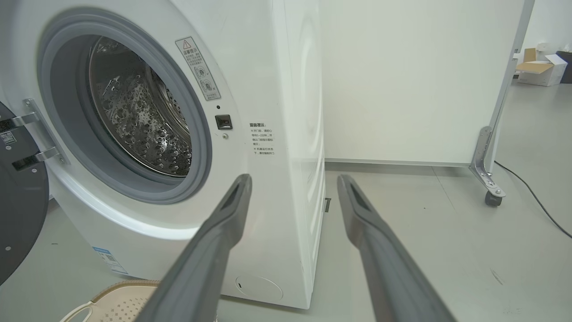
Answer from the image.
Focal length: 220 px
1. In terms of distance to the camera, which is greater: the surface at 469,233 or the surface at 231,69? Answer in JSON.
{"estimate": "surface at 469,233"}
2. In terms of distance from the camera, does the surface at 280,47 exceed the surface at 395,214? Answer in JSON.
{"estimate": false}
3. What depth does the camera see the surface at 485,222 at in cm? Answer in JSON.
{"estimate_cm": 66}
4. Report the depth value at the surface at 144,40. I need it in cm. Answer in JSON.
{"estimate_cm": 27}
